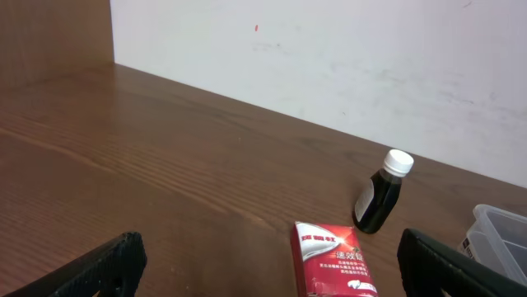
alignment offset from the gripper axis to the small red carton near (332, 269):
Right 63 mm, then down 138 mm
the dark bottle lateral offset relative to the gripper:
Right 138 mm
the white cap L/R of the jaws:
Right
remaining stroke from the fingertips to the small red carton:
104 mm
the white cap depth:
308 mm
